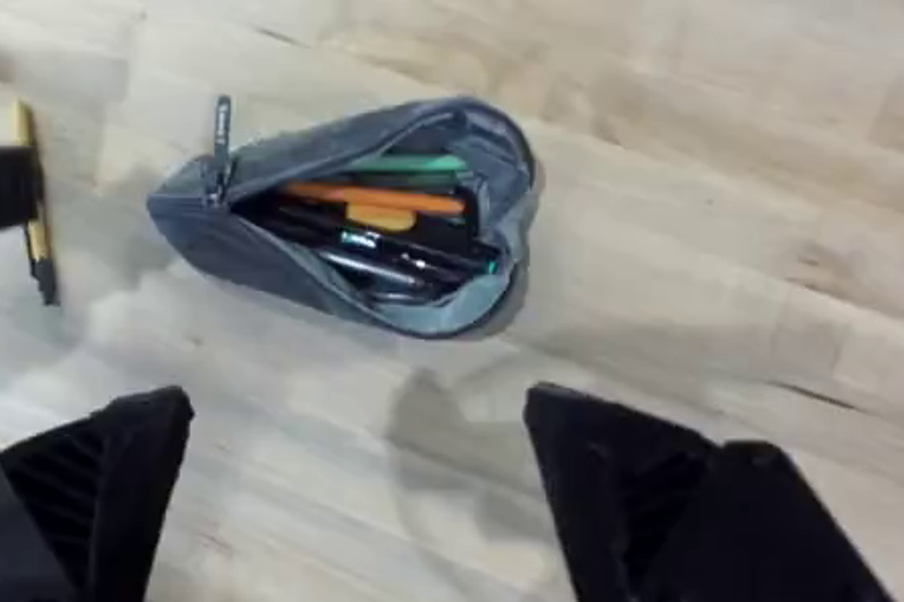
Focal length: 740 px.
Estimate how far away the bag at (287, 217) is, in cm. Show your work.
Real size ≈ 22.2 cm
Edges: (152, 217), (530, 217)
Size in the image = 530 - 152 = 378 px
Distance = focal length × real size / size in the image = 740 × 22.2 / 378 = 43.5 cm
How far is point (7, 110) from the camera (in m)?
0.527
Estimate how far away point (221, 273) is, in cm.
47.1
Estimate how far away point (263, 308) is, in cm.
49.6
